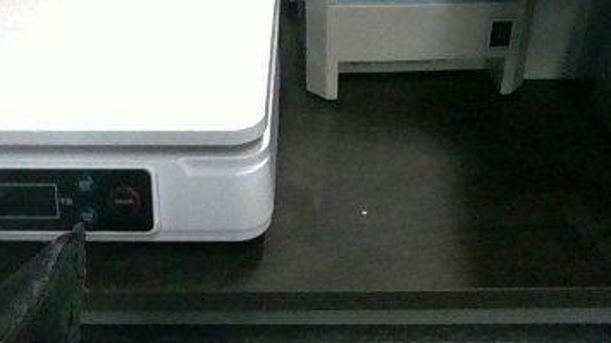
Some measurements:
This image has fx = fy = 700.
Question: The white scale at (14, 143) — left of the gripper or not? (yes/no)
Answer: Yes.

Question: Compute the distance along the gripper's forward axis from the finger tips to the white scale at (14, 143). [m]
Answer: Around 0.218 metres to go.

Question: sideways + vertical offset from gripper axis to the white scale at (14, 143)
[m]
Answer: It's 0.160 metres to the left and 0.132 metres down in the gripper's frame.

